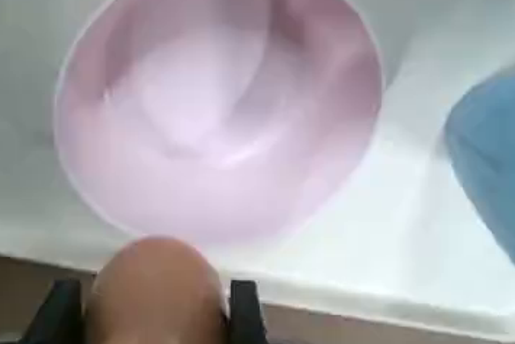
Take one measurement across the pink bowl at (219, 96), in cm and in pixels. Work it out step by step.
Real size: about 13.4 cm
Edges: (66, 64), (371, 134)
Size in pixels = sqrt((371 - 66)^2 + (134 - 64)^2) = 313 px
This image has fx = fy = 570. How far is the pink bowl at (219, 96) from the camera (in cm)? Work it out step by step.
Distance = focal length * real size / size in pixels = 570 * 13.4 / 313 = 24.4 cm
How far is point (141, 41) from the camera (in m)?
0.230
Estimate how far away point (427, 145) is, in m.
0.274
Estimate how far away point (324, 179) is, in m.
0.255
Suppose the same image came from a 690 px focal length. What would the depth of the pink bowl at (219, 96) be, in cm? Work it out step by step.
Distance = focal length * real size / size in pixels = 690 * 13.4 / 313 = 29.5 cm
